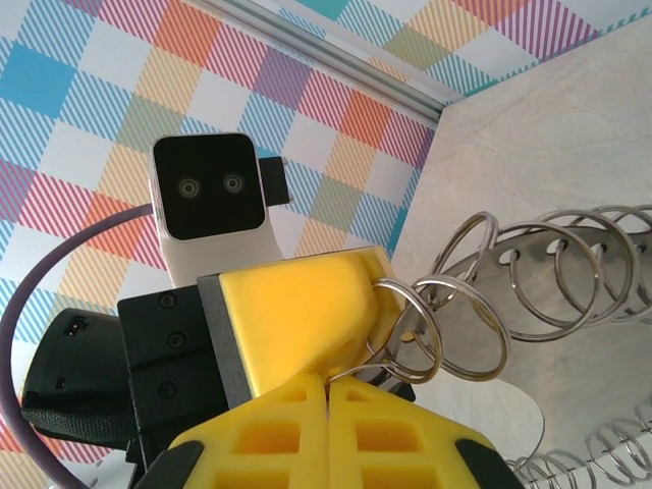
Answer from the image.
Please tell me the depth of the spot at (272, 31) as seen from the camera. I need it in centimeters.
69.4 centimeters
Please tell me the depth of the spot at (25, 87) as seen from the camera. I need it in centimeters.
61.3 centimeters
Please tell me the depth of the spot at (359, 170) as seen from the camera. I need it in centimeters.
77.9 centimeters
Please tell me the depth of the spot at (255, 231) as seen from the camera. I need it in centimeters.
17.0 centimeters
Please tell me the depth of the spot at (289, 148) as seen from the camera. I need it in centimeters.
73.6 centimeters
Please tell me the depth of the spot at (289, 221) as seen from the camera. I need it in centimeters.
74.5 centimeters
